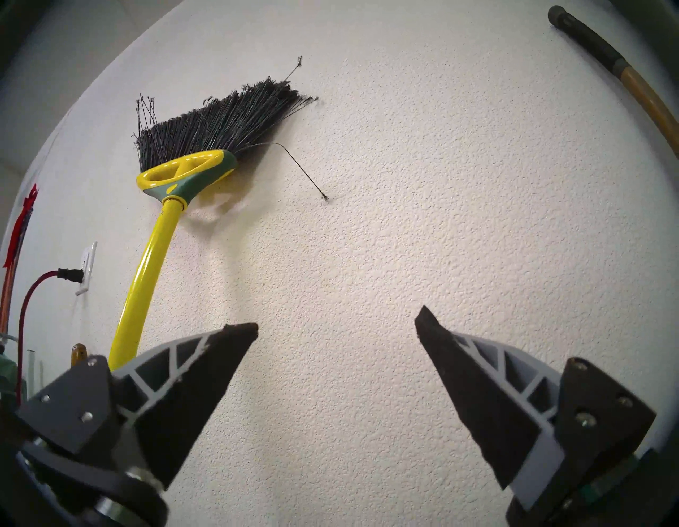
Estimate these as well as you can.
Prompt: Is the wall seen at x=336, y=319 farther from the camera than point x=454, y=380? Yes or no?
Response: Yes

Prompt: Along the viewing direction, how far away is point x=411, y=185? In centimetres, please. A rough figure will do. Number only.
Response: 28

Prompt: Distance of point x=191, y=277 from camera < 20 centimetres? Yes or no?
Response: No

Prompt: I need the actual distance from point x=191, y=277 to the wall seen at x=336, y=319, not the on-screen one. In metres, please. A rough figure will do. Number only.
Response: 0.23

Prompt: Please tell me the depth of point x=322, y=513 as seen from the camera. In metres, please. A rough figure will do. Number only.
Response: 0.21

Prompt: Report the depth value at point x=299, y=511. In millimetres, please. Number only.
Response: 212

